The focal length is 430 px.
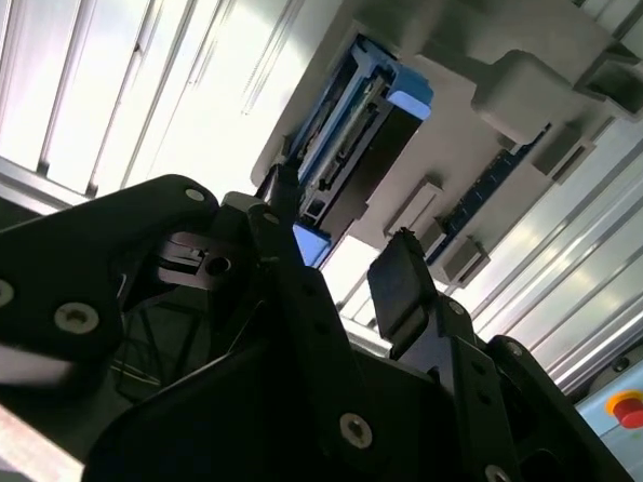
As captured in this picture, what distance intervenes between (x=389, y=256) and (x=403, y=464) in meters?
0.09

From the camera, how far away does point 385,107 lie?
16.5cm

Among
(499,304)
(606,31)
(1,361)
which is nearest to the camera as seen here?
(1,361)

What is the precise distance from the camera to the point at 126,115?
1.051 ft

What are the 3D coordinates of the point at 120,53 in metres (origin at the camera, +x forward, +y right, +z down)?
(0.299, -0.142, -0.132)

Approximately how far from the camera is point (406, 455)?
72 mm

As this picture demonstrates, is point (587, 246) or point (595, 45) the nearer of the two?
point (595, 45)

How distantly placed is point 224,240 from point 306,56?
0.24 m

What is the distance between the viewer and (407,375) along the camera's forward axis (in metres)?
0.09

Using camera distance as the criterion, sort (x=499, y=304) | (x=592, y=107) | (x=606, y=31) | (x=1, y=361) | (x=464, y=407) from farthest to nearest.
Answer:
(x=499, y=304) → (x=592, y=107) → (x=606, y=31) → (x=464, y=407) → (x=1, y=361)

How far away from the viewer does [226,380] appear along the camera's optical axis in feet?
0.23

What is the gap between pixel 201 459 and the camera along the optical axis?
58 millimetres

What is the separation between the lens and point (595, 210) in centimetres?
36.5

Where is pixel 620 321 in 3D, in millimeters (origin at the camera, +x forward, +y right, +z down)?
(427, 297, 80)

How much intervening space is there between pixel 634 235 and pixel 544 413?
35.9cm

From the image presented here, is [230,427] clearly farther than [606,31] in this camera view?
No

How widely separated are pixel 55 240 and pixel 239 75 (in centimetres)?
26.4

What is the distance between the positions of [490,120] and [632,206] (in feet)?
0.88

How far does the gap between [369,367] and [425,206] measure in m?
0.27

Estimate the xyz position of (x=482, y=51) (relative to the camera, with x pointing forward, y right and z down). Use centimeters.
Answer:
(29.4, 11.0, -12.9)

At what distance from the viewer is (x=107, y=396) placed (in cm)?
6.4

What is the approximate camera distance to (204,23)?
0.951 feet
